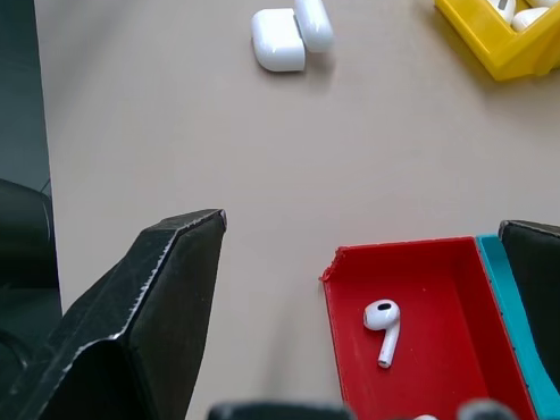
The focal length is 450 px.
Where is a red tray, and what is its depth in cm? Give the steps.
Pixel: (454, 359)
Endpoints: (335, 355), (504, 326)
Span in pixels = √((504 - 335)² + (355 - 326)²) = 171 px
Physical span ≈ 7.5 cm
Distance = focal length · physical span / span in pixels = 450 · 7.5 / 171 = 19.7 cm
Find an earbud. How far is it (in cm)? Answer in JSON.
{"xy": [381, 313], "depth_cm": 20.3}
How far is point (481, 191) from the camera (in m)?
0.268
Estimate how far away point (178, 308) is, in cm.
7.0
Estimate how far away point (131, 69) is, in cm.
28.0
